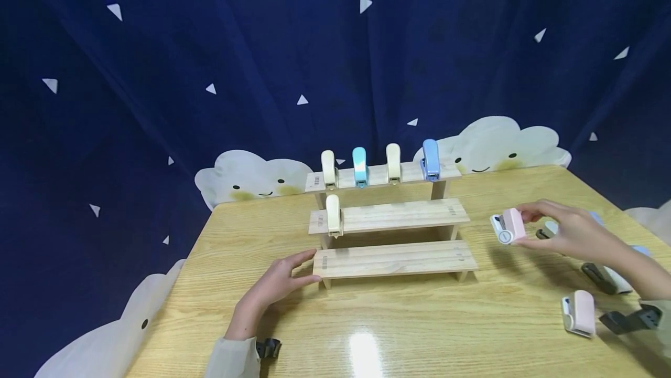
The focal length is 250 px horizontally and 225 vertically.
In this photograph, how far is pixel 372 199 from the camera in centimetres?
68.9

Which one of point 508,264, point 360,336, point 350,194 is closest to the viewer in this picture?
point 360,336

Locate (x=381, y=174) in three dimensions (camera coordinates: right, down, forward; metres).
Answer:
(0.095, -0.031, 0.490)

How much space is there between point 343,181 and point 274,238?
0.875 ft

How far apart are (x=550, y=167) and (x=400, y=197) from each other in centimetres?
41.3

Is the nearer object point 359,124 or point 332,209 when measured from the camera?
point 332,209

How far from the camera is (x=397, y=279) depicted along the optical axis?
491mm

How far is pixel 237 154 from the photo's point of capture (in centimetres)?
62.0

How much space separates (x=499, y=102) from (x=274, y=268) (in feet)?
1.930

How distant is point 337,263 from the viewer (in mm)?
482

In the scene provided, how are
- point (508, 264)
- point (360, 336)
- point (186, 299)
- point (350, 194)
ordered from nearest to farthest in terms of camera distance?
point (360, 336) < point (508, 264) < point (186, 299) < point (350, 194)

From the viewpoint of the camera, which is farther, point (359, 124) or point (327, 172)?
point (359, 124)

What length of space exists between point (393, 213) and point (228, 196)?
505 mm

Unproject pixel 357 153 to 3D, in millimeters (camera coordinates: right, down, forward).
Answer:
(48, -73, 475)

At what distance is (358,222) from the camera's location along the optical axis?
1.573 feet

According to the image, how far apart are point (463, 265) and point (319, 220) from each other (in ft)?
0.898

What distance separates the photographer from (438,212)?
1.531ft

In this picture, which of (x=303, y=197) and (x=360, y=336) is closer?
(x=360, y=336)

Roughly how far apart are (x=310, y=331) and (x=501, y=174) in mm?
646

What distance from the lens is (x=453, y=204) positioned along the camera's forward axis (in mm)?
479

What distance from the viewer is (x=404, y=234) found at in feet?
1.862

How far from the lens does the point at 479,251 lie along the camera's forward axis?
50.7 cm

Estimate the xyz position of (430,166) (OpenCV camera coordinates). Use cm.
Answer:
(17.2, -4.3, 44.1)
